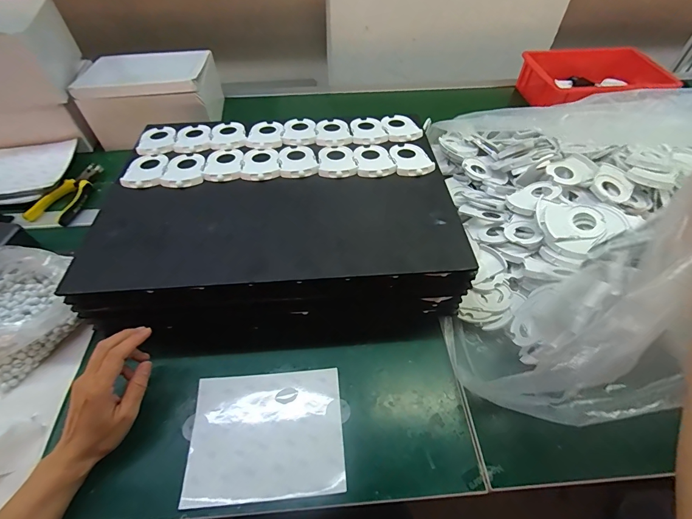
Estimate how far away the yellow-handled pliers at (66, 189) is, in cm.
66.3
